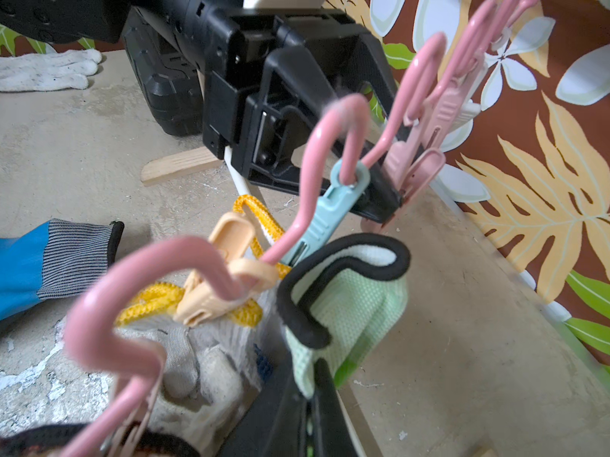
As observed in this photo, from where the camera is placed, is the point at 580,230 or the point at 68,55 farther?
the point at 68,55

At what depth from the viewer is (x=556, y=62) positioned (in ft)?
0.847

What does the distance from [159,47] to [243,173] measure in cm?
35.3

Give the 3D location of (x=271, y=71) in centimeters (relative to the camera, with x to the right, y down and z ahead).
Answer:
(-1.3, -5.6, 9.9)

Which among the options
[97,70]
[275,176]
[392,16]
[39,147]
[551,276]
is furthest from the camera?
[97,70]

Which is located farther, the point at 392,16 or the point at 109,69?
the point at 109,69

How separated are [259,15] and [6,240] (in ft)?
1.153

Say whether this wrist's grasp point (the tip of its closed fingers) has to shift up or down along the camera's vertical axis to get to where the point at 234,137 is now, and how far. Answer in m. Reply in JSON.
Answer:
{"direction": "up", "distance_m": 0.093}

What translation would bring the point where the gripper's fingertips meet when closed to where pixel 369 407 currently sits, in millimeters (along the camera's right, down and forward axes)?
(59, 107, 146)

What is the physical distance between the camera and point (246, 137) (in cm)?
12.4

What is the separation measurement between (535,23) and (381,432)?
1.344 ft

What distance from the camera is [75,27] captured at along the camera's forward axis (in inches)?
5.43

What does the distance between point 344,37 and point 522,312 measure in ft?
1.158

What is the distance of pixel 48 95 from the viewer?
40.4 centimetres

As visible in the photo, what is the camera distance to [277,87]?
0.105 metres

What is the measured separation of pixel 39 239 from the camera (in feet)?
0.817

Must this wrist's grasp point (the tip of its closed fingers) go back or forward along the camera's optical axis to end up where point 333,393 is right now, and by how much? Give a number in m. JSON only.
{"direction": "back", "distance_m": 0.022}

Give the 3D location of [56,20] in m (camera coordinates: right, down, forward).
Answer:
(-0.130, -0.101, 0.134)

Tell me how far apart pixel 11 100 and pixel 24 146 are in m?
0.105

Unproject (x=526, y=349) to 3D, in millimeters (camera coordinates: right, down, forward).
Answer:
(248, 126, 285)

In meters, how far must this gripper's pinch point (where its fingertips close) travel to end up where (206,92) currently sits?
0.122

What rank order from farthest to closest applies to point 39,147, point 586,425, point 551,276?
point 39,147 → point 551,276 → point 586,425

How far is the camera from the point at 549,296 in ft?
1.092

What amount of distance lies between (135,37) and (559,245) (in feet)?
2.041

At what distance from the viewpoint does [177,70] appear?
34.4 cm

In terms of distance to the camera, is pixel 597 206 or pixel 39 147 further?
pixel 39 147

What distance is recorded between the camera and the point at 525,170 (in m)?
0.312
